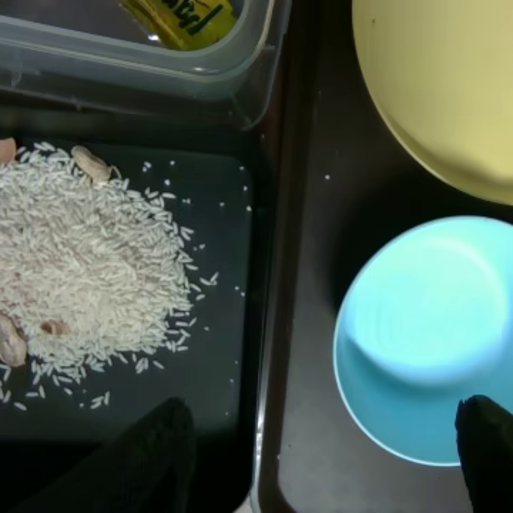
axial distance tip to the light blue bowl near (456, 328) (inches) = 6
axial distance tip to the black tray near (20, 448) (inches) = 4
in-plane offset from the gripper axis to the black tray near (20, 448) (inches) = left 6; down 5
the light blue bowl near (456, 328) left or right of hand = right
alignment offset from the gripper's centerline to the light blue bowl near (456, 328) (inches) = right 3; down 3
